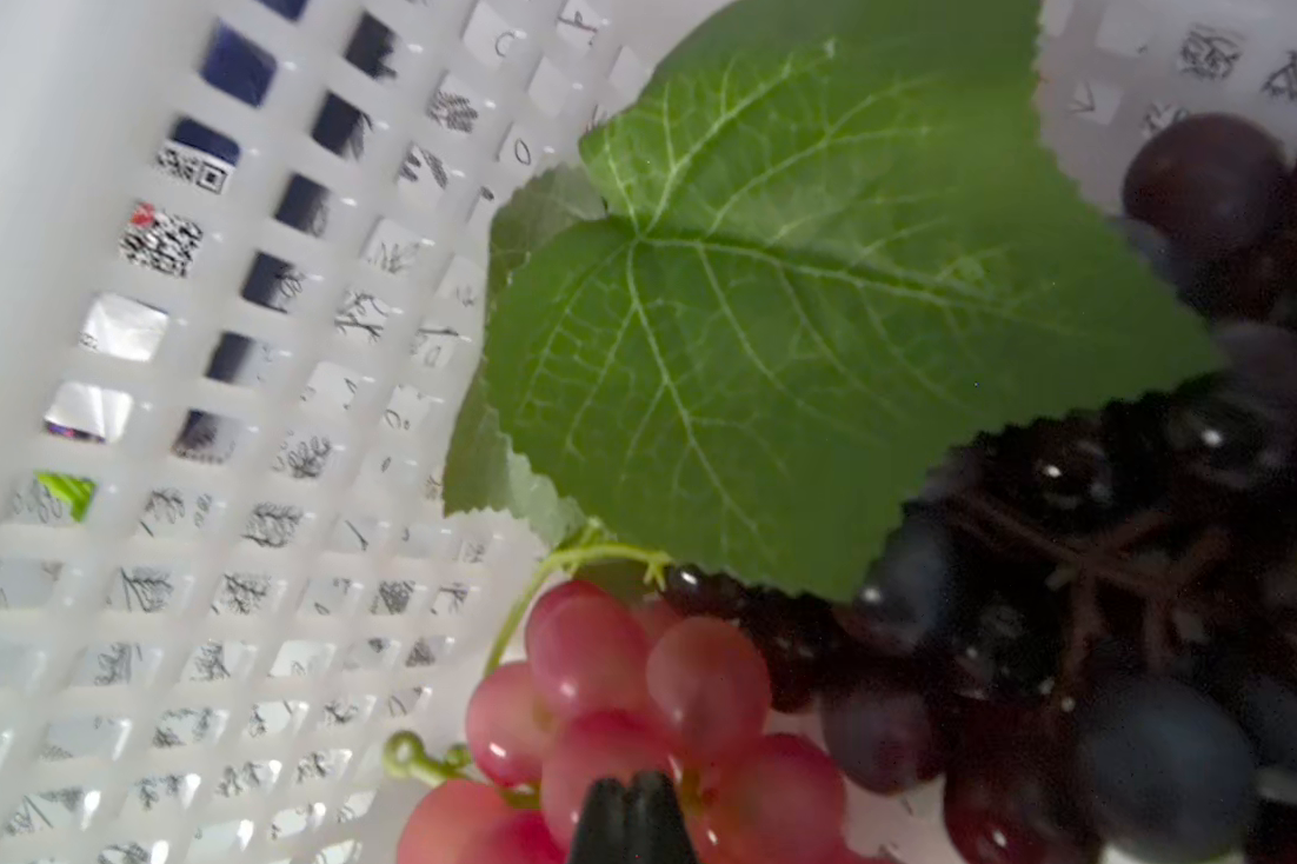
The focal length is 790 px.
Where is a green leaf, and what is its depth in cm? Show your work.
Pixel: (846, 287)
Edge pixels: (531, 460), (1041, 143)
Size in the image = sqrt((1041 - 531)^2 + (460 - 143)^2) = 600 px
Actual size ≈ 6.6 cm
Distance = focal length * actual size / size in the image = 790 * 6.6 / 600 = 8.7 cm
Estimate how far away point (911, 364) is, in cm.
8.3
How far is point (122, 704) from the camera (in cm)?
10.9
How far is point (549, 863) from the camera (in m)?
0.09
